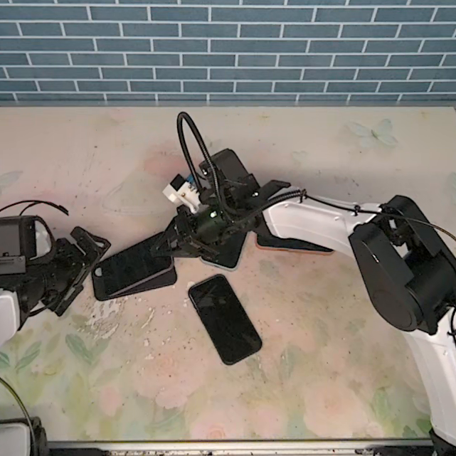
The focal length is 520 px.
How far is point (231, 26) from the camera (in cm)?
110.4
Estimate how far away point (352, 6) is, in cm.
106.9
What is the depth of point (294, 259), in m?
0.981
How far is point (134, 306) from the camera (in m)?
0.920
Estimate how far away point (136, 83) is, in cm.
123.6
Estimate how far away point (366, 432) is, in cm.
79.5
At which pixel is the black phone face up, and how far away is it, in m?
(231, 333), 0.887 m
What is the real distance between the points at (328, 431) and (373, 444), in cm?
6.9
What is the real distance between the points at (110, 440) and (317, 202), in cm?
48.0
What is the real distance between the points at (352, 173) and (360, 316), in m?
0.316
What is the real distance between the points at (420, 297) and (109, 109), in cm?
85.1
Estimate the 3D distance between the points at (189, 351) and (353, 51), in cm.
71.7
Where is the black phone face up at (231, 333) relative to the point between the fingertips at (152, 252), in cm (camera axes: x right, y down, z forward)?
13.6, 13.4, -2.4
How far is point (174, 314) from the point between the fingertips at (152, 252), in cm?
11.5
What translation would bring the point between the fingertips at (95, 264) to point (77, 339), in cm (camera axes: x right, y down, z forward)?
-2.7, 12.1, -2.1
